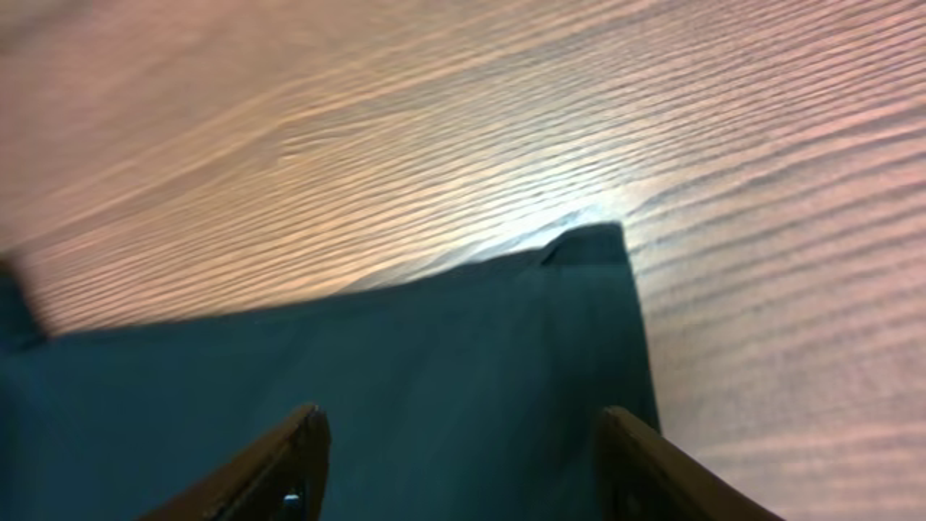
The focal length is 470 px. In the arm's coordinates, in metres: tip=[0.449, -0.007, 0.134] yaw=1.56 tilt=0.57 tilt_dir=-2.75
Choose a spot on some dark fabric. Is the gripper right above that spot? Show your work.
Dark fabric: at (460, 366)
Going straight down, the gripper lands at: (529, 356)
Offset right in the image: about -0.035 m
Offset up in the image: about -0.006 m
Image right, in the arm's axes = (cos(yaw), sin(yaw)) = (cos(1.56), sin(1.56)) = (0.011, 1.000)
Image up, in the arm's axes = (-sin(yaw), cos(yaw)) = (-1.000, 0.011)
Move = offset right * image right + offset up * image up = -0.035 * (0.011, 1.000) + (-0.006) * (-1.000, 0.011) = (0.006, -0.035) m
New position = tip + move = (0.449, -0.007) + (0.006, -0.035) = (0.455, -0.042) m
Distance to move = sqrt(0.006^2 + (-0.035)^2) = 0.036 m
Lined up (within 0.02 m)? 0.036 >= 0.02, so no
